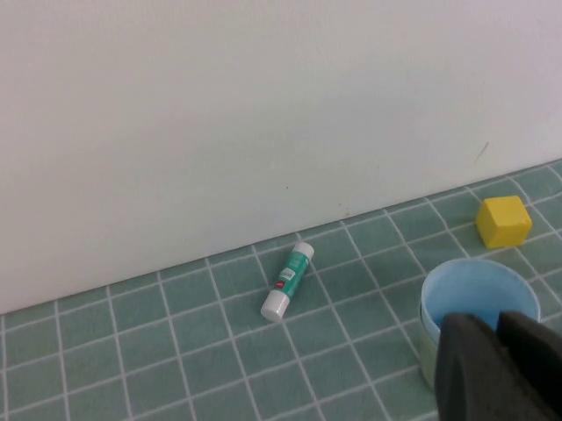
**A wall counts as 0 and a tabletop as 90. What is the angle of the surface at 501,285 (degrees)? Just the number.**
23

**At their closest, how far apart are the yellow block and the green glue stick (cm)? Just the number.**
16.5

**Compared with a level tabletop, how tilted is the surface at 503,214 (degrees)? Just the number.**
2

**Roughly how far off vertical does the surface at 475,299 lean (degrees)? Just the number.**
25

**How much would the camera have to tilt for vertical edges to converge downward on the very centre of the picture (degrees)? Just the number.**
42

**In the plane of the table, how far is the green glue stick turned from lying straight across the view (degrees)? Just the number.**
65

